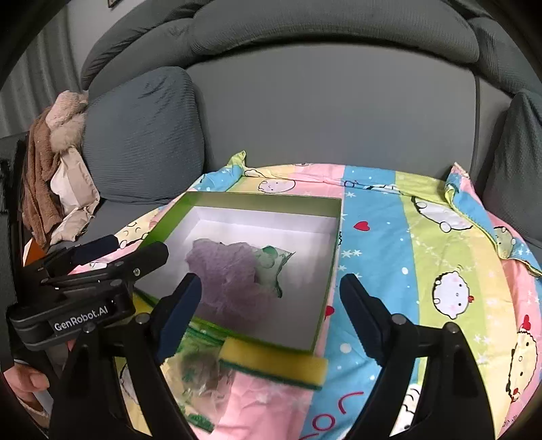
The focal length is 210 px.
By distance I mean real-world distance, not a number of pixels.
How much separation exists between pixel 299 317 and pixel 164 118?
1.488 ft

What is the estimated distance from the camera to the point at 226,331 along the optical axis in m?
0.158

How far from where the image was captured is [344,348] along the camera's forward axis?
0.605ft

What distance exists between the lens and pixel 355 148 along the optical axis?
0.425m

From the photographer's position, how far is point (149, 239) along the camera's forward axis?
11.05 inches

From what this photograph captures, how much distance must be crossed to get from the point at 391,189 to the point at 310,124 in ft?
0.751

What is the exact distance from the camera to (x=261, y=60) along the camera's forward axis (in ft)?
1.252

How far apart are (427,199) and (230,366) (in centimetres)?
42.6

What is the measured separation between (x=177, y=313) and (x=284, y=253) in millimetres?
182

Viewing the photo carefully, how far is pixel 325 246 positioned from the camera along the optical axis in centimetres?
29.9

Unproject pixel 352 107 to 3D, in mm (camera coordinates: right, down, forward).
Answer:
(175, -246, 381)

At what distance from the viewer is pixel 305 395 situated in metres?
0.155

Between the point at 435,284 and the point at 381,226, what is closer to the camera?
the point at 435,284

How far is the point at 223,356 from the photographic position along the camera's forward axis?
148 mm

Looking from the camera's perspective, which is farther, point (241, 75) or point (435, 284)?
point (241, 75)

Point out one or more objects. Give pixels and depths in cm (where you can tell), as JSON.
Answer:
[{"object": "patterned blanket", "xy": [423, 237], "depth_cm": 27.2}, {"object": "yellow sponge", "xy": [271, 364], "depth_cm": 13.7}, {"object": "clear packet", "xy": [200, 372]}, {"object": "green-printed packet", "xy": [274, 257], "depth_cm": 24.0}, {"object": "green box", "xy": [330, 267]}]

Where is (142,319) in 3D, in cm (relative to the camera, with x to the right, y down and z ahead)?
(-5.5, 4.1, 6.8)

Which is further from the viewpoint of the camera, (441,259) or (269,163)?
(269,163)
